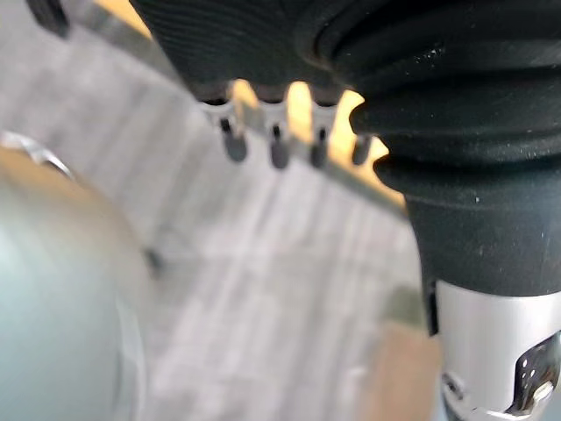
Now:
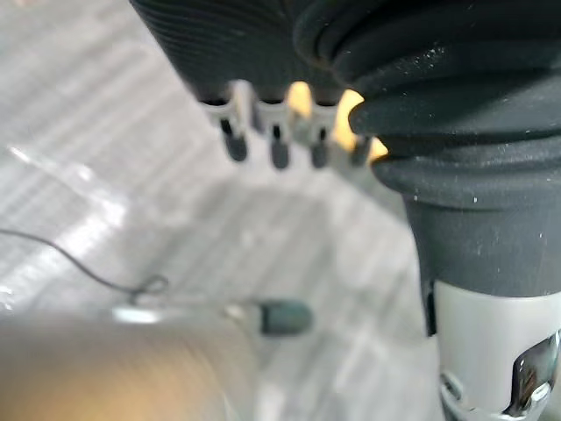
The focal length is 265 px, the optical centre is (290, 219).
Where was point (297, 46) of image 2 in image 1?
on the gripper
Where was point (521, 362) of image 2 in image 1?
on the gripper
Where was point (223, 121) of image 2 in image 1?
on the gripper
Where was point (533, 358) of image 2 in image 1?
on the gripper
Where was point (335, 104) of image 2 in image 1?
on the gripper
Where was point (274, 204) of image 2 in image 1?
[89, 130]
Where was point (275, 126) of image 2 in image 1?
on the gripper
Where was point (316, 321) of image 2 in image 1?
[172, 254]
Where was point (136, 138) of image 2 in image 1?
out of view
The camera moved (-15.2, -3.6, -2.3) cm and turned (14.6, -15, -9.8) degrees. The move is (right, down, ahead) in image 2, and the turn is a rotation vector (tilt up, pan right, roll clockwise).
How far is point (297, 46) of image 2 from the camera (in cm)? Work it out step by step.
Same point in image 1: it moves with the camera, so can't triangulate
Depth by eye ≈ 7.1 cm
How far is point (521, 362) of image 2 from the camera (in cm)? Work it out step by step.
Same point in image 1: it moves with the camera, so can't triangulate
Depth by eye ≈ 6.3 cm
